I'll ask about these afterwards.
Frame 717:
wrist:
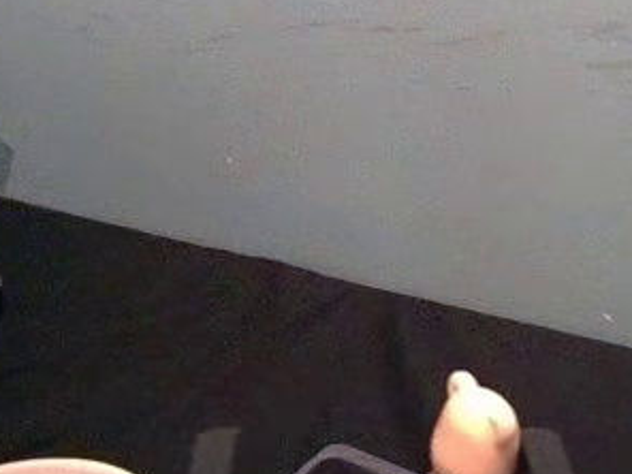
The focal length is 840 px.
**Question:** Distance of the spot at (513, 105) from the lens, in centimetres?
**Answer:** About 46.6 centimeters.

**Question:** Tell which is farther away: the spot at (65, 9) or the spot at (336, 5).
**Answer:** The spot at (65, 9).

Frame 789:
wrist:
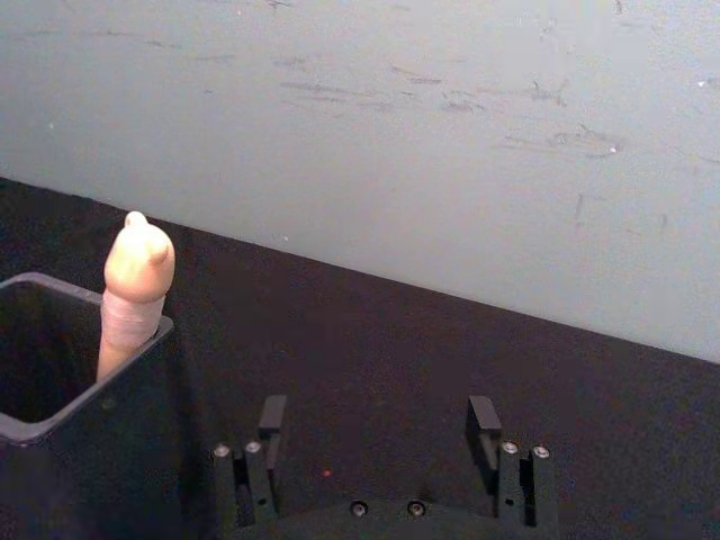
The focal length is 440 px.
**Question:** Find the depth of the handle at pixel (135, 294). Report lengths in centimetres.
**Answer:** About 12.5 centimeters.

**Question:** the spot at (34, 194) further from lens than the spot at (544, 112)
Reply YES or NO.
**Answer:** YES.

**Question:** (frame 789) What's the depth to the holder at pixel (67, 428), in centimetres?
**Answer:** About 11.5 centimeters.

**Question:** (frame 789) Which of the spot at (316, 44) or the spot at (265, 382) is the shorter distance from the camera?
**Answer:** The spot at (265, 382).

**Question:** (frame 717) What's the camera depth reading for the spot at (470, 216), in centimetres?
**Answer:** About 51.5 centimeters.

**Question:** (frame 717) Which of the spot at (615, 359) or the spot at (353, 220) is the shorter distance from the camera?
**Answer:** The spot at (615, 359).

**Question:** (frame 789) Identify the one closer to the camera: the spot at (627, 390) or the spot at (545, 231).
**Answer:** The spot at (627, 390).

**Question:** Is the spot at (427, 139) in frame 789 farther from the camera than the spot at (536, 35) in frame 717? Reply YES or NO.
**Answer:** NO.

